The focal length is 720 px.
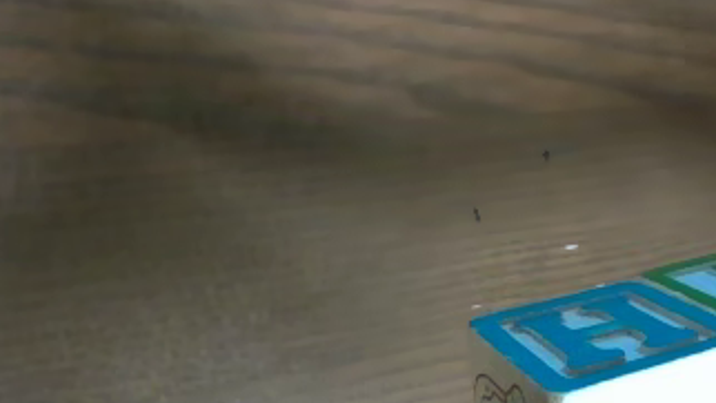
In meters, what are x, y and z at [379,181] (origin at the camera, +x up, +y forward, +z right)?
(0.007, 0.241, 0.008)

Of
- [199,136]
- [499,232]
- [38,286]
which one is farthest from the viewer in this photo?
[499,232]

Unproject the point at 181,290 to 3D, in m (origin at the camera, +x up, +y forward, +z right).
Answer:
(-0.025, 0.215, -0.049)

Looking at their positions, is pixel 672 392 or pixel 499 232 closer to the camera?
pixel 672 392

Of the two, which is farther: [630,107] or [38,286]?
[630,107]

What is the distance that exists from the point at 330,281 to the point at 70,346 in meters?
0.072

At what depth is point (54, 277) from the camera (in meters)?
0.207

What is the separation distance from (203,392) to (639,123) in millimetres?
191

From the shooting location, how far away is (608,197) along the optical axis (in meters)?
0.266

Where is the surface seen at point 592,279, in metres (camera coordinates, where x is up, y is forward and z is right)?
(-0.028, 0.254, 0.086)

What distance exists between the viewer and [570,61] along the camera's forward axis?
0.277 meters

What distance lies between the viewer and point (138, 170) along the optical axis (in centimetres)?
22.0

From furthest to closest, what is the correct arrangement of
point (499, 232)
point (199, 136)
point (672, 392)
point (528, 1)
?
point (528, 1) → point (499, 232) → point (199, 136) → point (672, 392)

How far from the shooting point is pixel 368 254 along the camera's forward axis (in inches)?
9.17

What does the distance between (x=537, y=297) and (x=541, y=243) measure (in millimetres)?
20

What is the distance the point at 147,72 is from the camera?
22.8 centimetres

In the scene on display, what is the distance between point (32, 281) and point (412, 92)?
12.9 cm

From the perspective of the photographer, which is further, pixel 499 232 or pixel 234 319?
pixel 499 232

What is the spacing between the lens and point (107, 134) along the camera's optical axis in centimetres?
22.1

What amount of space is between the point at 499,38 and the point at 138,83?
12.7 cm

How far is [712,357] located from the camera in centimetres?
8.2

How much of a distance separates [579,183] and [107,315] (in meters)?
0.164

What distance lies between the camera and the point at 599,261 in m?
0.257
